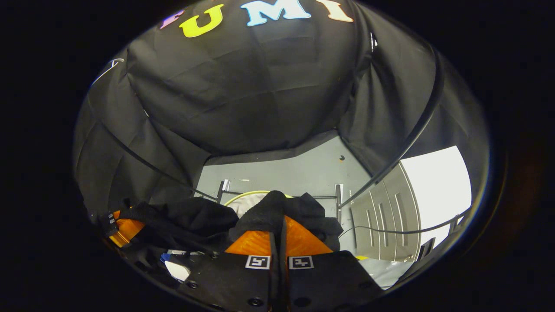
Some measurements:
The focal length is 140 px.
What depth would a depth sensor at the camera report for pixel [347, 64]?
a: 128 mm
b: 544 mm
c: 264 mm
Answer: b
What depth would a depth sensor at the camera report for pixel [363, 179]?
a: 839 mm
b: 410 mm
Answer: a
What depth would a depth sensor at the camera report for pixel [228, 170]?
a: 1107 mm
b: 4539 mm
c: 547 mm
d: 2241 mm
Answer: a
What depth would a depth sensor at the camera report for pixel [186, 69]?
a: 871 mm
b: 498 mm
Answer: b
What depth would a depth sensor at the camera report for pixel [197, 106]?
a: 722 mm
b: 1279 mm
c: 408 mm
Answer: a
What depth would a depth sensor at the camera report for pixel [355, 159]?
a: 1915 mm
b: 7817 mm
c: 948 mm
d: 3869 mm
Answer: c
